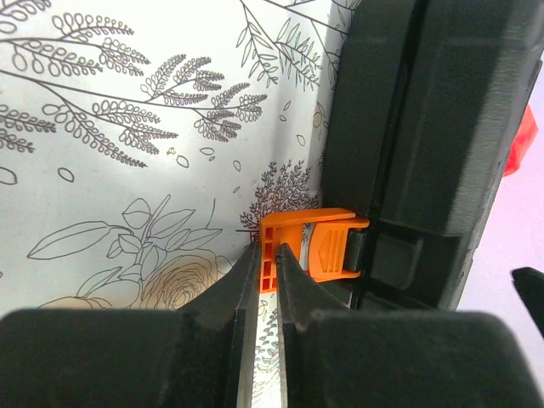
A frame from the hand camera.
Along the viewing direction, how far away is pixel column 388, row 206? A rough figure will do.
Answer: 6 in.
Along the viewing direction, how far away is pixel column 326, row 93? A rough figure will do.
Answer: 6 in.
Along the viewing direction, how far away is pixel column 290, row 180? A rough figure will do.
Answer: 6 in.
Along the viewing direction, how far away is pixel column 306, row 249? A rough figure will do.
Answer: 6 in.
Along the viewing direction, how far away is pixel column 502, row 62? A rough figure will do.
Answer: 4 in.
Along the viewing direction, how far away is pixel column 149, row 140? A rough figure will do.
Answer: 4 in.
